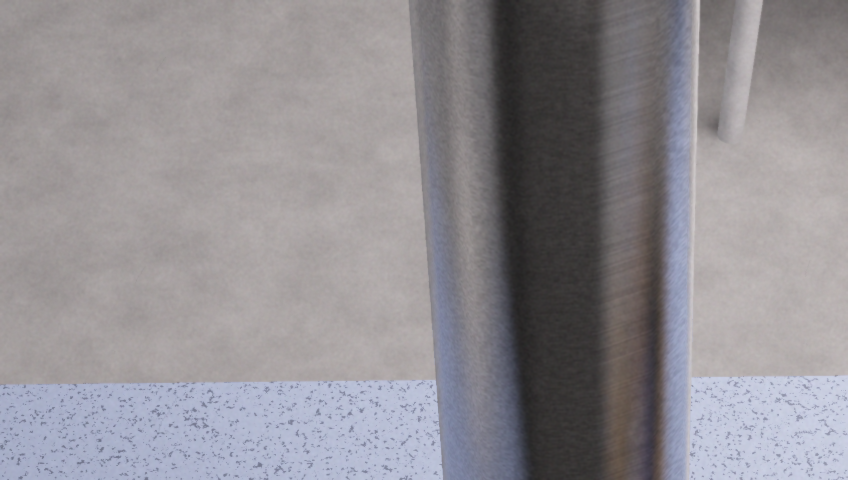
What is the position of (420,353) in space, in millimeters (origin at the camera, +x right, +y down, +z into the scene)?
(-3, 112, 2151)

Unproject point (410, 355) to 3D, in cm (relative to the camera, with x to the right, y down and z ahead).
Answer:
(-1.3, 11.4, 214.9)

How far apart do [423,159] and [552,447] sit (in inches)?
3.16

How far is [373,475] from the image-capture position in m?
1.087

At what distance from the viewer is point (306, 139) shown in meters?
2.384

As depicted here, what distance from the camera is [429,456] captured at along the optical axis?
1.097 meters

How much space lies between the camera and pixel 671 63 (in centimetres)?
48.6

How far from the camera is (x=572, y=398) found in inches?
20.92

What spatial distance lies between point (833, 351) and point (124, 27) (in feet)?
2.994

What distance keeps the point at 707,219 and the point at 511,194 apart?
5.980 ft

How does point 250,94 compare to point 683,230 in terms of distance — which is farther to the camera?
point 250,94

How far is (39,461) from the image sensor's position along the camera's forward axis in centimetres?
109.1

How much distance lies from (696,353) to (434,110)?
1683mm

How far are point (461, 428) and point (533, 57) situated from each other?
12.3 cm

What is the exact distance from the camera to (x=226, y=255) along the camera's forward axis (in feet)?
7.380

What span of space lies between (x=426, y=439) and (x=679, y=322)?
22.71 inches

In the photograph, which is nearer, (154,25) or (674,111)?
(674,111)

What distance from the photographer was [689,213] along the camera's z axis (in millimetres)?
524

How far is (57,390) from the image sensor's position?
1.127 metres

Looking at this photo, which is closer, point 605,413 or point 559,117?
point 559,117

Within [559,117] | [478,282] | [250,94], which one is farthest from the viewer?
[250,94]

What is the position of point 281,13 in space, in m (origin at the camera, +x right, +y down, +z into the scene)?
(-0.167, -0.266, 2.547)

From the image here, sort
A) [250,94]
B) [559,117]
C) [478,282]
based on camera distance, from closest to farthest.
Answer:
[559,117] → [478,282] → [250,94]
